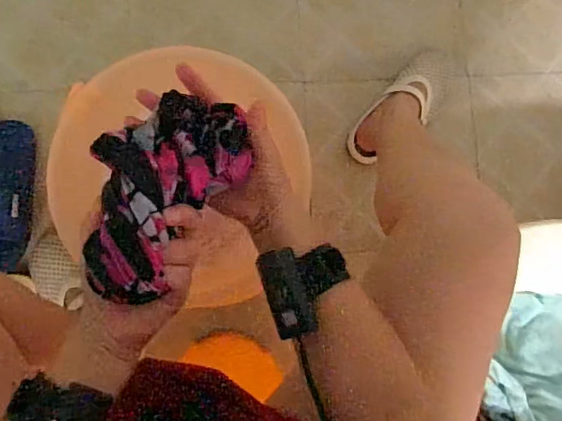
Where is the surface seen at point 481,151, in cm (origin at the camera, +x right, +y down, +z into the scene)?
(35.9, -10.9, 91.2)

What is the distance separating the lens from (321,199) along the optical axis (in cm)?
89.8

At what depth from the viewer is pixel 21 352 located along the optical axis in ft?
1.702

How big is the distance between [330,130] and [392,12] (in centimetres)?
25.0

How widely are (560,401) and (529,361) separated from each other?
2.63 inches

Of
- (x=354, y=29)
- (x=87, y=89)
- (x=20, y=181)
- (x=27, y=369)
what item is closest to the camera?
(x=27, y=369)

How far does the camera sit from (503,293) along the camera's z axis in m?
0.494

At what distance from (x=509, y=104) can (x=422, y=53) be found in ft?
0.591

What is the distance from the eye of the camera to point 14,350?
51.5 cm

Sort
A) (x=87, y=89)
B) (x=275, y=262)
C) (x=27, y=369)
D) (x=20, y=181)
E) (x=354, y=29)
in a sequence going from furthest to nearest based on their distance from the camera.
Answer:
(x=354, y=29) → (x=20, y=181) → (x=87, y=89) → (x=27, y=369) → (x=275, y=262)

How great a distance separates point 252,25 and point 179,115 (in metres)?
0.517

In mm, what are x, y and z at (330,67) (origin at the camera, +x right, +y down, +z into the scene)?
(88, -258, 884)

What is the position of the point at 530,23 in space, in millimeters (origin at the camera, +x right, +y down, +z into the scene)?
(459, -348, 914)

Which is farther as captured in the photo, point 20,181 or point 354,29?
point 354,29

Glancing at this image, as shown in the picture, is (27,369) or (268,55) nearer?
(27,369)

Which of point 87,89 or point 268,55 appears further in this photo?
point 268,55

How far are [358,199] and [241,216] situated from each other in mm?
438

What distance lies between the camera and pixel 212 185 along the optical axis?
421mm

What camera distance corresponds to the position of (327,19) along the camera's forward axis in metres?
0.887

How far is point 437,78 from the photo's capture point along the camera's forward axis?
90.2 cm

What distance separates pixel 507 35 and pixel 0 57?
910 millimetres

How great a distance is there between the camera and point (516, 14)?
2.988ft

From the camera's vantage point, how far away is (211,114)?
427 mm
